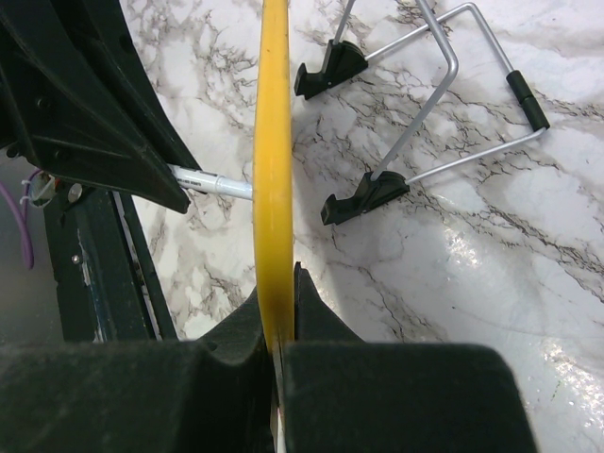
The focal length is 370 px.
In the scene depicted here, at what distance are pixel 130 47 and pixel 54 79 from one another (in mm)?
43

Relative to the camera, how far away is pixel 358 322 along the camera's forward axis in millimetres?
295

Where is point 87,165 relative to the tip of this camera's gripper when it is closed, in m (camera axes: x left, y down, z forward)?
(0.111, -0.053, 0.048)

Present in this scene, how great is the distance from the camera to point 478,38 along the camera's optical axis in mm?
316

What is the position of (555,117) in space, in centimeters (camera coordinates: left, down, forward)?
(-18.6, -8.2, 27.2)

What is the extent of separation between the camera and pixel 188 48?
50.6 centimetres

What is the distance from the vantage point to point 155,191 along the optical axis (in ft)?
0.627

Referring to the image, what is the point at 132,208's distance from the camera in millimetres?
464

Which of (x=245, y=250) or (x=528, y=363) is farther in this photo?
(x=245, y=250)

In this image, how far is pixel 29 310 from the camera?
0.497 metres

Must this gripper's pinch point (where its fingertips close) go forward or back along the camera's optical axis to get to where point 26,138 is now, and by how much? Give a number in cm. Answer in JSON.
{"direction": "forward", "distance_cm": 2.7}

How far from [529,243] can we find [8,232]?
702 mm

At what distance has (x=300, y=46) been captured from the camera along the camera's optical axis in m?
0.409

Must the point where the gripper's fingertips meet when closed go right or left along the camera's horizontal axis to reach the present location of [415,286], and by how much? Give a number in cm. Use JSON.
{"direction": "right", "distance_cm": 9.1}

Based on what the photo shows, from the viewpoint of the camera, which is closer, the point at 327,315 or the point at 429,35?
the point at 327,315

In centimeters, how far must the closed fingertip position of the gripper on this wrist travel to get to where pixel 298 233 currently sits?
19.4

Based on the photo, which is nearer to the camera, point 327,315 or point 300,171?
point 327,315

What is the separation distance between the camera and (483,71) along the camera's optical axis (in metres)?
0.306

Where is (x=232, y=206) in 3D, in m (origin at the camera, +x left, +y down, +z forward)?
(0.075, -0.023, 0.389)

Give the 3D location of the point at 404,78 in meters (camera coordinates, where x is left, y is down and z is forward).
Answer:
(-0.092, -0.137, 0.338)

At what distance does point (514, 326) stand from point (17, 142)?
312 millimetres

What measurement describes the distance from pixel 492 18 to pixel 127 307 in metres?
0.460

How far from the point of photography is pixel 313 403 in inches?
1.20

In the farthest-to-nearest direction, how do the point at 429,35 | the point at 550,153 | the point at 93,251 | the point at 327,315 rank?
the point at 93,251, the point at 429,35, the point at 550,153, the point at 327,315

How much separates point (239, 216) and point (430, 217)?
0.618ft

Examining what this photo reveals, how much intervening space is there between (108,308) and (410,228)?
35.3 centimetres

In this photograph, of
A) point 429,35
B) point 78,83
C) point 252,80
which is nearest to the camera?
point 78,83
